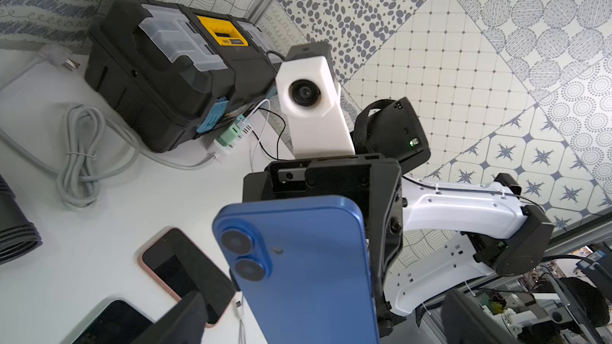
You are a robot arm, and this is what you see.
The Euclidean distance from the gripper fingertips to the blue phone @ x=292, y=244 is 1.2 in.
Laterally, the pink phone @ x=159, y=261 lies away from the gripper tips by 9.6 in left.
Along where the gripper points, the separation between its tips and the pink phone @ x=159, y=261 is 8.3 in.
